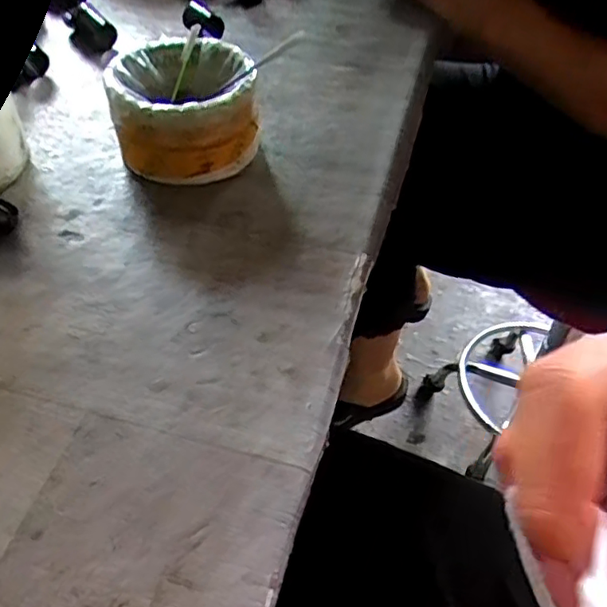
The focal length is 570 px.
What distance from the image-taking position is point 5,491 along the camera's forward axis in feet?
0.715

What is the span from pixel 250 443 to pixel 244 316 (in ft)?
0.219

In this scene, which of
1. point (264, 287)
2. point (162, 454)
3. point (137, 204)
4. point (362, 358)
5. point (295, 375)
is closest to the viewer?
point (162, 454)

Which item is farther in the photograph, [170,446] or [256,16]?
[256,16]

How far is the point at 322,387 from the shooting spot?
254 mm

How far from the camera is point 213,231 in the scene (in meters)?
0.316

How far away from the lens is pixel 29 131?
369 mm

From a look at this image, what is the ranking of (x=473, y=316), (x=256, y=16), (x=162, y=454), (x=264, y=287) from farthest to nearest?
(x=473, y=316), (x=256, y=16), (x=264, y=287), (x=162, y=454)

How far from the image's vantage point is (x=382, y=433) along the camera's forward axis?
42.05 inches

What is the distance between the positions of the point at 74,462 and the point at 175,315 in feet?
0.265

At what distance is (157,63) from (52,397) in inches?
8.57

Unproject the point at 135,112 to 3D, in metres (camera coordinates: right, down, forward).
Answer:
(-0.091, -0.103, 0.311)

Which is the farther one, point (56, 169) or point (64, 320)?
point (56, 169)

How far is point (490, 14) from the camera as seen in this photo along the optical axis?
1.635 feet

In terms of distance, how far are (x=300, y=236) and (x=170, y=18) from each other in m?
0.283

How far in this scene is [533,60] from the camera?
47.6 centimetres

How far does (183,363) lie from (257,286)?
0.058 metres

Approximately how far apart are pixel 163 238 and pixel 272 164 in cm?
9.1

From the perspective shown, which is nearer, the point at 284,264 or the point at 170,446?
the point at 170,446

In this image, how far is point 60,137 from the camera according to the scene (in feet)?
1.208

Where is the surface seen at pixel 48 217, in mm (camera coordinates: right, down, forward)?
(-142, -48, 320)

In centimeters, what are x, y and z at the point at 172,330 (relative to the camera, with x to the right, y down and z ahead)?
(-6.2, 1.3, 27.1)

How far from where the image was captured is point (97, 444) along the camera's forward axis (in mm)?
232
